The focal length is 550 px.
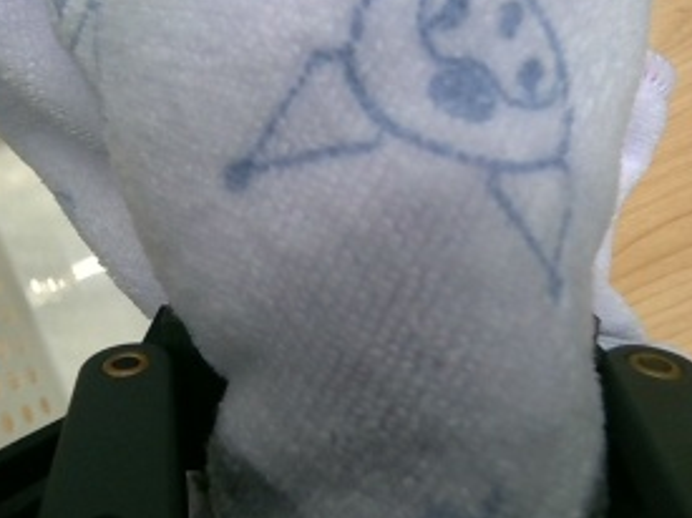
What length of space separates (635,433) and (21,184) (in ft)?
0.908

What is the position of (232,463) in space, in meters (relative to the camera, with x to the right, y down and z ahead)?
(-0.015, 0.027, 0.070)

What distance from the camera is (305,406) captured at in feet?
0.201

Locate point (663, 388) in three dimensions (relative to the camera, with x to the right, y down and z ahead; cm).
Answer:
(4.1, 1.7, 7.4)

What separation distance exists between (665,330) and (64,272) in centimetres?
30.0

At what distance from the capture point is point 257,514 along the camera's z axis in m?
0.069

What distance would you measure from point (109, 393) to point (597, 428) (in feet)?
0.204

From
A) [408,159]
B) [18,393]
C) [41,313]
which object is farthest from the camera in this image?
[41,313]

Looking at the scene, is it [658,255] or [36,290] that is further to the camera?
[658,255]

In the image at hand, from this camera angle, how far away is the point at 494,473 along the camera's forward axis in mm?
61

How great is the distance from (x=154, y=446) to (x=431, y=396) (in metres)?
0.031

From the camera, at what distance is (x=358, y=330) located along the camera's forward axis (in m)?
0.057

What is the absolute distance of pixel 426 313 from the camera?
5.7 centimetres

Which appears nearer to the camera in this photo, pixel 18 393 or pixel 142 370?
pixel 142 370

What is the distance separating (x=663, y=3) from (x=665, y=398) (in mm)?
299

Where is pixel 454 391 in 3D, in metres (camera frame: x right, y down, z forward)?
(0.011, 0.014, 0.059)

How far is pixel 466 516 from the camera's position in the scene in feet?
0.200

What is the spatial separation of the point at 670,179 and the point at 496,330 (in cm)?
28.0

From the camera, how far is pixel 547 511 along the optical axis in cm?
6.4

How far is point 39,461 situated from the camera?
0.070m

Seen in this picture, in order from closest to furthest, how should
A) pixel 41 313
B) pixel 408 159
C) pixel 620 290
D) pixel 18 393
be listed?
pixel 408 159 < pixel 18 393 < pixel 41 313 < pixel 620 290

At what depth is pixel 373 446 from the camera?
6.0 cm

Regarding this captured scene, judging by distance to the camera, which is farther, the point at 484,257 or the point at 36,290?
the point at 36,290
